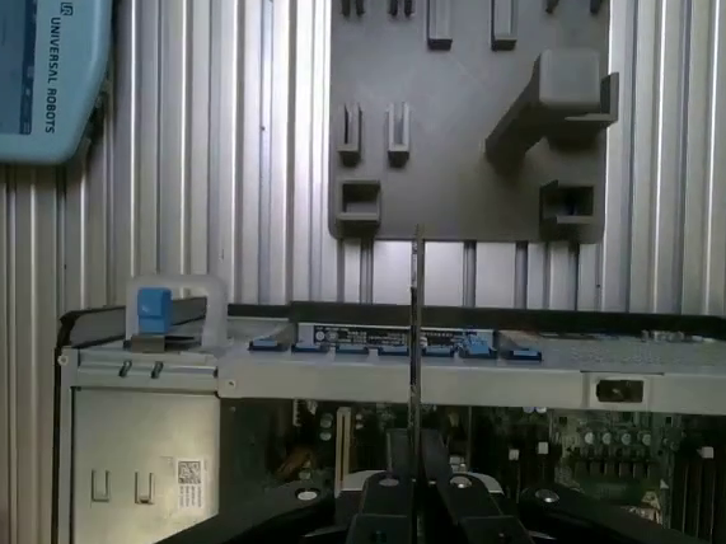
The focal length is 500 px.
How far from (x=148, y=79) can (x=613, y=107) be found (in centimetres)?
34.1

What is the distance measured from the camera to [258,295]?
0.39 meters

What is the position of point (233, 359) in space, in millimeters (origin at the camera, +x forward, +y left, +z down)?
(216, 56, 38)

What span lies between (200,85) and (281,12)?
0.276 ft

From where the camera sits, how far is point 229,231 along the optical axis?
38.8cm

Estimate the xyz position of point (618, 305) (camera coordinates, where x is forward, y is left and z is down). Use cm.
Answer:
(37.7, -19.6, 2.6)

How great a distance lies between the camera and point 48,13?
0.35 metres

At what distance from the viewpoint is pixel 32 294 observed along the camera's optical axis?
1.289ft

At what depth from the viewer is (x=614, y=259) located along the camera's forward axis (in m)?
0.38

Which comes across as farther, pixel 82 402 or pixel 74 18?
pixel 74 18

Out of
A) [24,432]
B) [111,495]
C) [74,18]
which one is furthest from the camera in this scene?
[24,432]

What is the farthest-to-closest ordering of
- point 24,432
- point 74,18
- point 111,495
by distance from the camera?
point 24,432, point 74,18, point 111,495

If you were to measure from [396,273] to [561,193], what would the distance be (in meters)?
0.13

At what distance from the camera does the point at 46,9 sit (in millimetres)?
355

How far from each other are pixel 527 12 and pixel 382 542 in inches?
15.53

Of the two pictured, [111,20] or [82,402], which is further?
[111,20]

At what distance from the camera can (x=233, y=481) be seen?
0.24 metres

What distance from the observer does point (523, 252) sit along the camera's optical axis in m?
0.38

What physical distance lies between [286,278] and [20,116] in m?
0.22

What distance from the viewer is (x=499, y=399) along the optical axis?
8.23 inches

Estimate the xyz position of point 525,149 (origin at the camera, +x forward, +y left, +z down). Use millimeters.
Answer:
(350, -114, -86)

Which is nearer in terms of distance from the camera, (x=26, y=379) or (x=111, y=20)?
(x=111, y=20)

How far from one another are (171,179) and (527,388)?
0.31 meters
